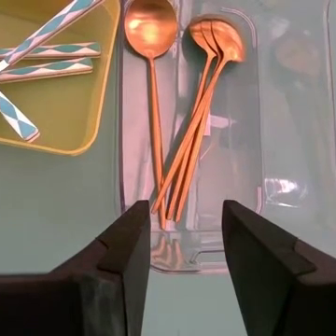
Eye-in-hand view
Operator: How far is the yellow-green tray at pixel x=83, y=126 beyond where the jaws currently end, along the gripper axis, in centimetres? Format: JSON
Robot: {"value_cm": 15.9}
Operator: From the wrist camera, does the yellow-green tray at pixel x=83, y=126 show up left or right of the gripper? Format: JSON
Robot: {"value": "left"}
